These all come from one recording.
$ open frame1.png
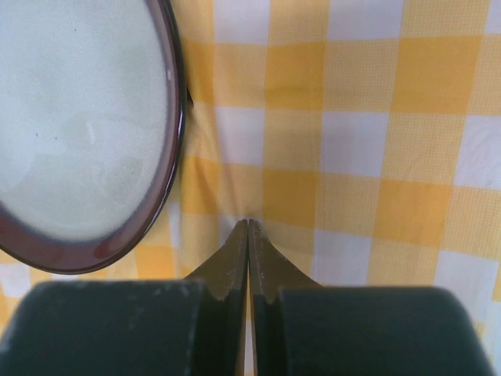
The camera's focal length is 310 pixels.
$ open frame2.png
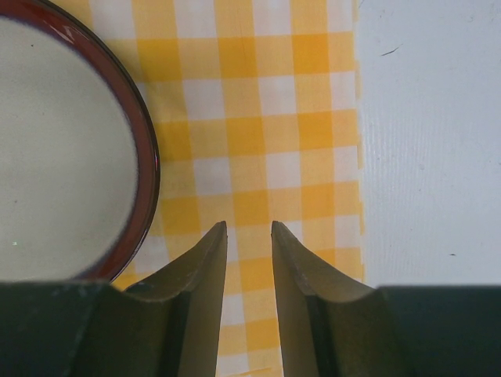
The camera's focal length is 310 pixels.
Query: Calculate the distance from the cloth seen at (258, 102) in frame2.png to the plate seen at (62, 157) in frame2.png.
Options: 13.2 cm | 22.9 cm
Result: 13.2 cm
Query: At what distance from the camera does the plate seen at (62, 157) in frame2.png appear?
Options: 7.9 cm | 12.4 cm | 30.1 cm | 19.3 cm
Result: 19.3 cm
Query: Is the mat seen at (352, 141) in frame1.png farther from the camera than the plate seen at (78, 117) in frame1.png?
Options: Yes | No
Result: No
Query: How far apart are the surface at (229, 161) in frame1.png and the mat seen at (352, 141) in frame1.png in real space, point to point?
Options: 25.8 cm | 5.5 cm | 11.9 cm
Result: 5.5 cm
